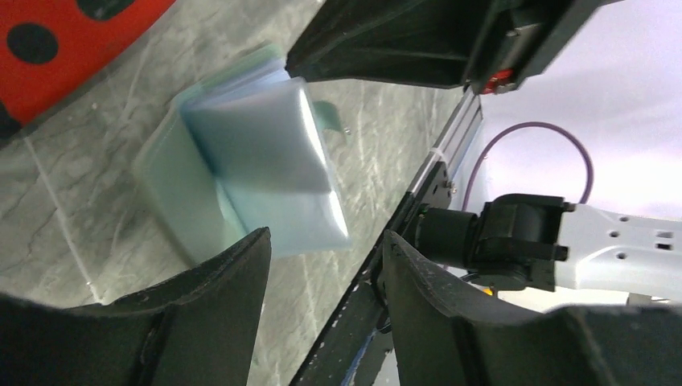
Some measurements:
**I'd like the distance from the camera to the spot at x=215, y=299. Give it in meters. No need to be exact. Leave out the unit.**
0.08

**closer to camera: the spot at x=122, y=114 or the spot at x=450, y=238?**
spot at x=122, y=114

**Of the spot at x=376, y=68 and the spot at x=572, y=264, which sits deeper in the scene?**
spot at x=572, y=264

**Seen from the camera, which is farther off, the spot at x=395, y=203 or the spot at x=190, y=151?**
spot at x=395, y=203

